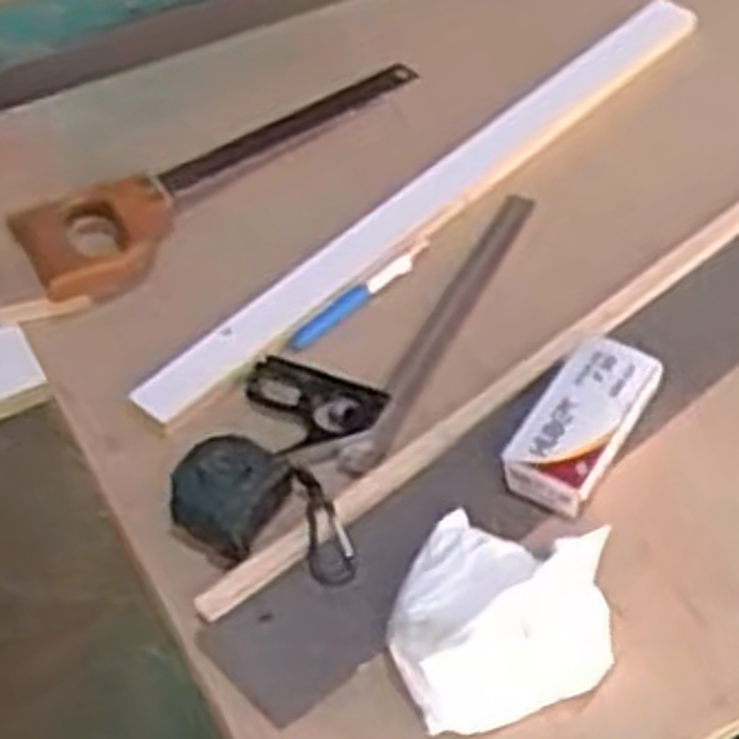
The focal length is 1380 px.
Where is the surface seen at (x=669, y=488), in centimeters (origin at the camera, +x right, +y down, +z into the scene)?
(20.0, 7.9, 90.2)

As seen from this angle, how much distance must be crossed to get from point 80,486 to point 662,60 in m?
1.093

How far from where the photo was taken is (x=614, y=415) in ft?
2.940

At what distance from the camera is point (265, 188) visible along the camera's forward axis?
1.116 m

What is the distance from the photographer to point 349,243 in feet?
3.401

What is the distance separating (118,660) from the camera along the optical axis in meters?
1.710

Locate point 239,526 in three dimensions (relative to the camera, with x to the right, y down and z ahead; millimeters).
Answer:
(-81, 99, 864)

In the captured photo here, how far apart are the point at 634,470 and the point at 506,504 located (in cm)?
9.8

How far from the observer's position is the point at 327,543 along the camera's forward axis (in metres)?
0.865

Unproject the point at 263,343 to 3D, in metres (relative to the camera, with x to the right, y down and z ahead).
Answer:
(-0.074, -0.018, 0.979)

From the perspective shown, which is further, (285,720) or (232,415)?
(232,415)

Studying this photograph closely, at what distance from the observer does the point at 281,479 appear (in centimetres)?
89.6

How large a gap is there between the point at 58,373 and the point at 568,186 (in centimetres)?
41.6

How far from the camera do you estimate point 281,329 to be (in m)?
0.986

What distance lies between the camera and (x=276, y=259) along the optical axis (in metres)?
1.085

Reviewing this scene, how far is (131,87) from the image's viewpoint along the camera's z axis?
1186mm

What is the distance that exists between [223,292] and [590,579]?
394 millimetres

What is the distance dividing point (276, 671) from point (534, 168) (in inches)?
18.88

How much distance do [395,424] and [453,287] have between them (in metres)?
0.139
